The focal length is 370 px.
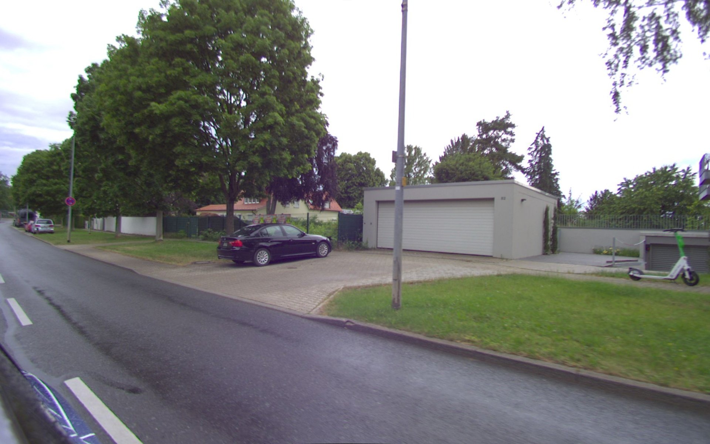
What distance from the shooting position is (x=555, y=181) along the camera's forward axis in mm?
53731

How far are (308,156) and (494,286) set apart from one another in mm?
10619

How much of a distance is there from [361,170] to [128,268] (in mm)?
59919

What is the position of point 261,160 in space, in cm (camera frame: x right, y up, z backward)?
(-325, 218, -1369)

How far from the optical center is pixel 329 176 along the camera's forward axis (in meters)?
43.7

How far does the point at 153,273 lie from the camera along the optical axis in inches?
481

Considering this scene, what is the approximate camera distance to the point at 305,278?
1028cm

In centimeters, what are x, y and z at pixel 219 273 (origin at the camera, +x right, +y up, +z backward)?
(-416, -166, -1180)

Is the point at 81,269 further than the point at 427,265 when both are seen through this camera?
Yes

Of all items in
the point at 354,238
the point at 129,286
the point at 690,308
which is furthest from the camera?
the point at 354,238

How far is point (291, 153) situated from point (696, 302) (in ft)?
43.1

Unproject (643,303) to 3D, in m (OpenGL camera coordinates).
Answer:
(4.66, -1.27, -5.84)

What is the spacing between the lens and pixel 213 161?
13.8 meters

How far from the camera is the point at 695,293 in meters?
6.23

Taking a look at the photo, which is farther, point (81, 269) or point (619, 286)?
point (81, 269)

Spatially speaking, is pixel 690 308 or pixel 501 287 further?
pixel 501 287

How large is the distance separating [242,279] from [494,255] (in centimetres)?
992

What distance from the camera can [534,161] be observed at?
170ft

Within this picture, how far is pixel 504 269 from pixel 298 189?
131ft

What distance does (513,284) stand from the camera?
7915mm

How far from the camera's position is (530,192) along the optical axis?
1640 cm

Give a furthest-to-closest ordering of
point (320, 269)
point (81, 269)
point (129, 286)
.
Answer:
point (81, 269) → point (320, 269) → point (129, 286)

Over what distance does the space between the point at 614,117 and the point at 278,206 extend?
1869 inches
